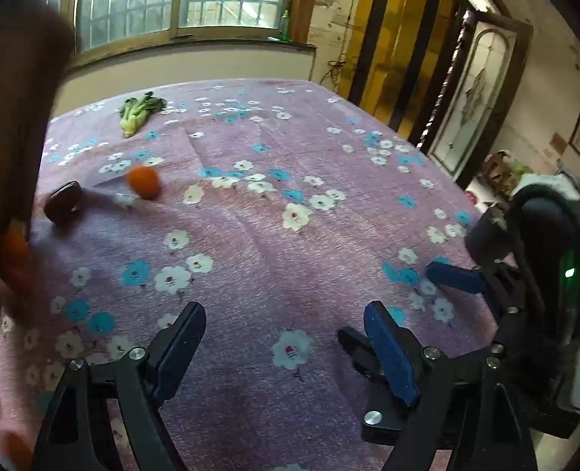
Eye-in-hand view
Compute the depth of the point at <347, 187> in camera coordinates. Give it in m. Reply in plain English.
Relative to the camera, the point at <347, 187> sits at a depth of 0.240 metres.
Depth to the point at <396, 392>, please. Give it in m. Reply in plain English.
The distance from the camera to the point at <396, 392> is 0.066 metres.
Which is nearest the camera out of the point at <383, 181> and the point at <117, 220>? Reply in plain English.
When the point at <383, 181> and the point at <117, 220> are compared by distance to the camera, the closer is the point at <117, 220>.
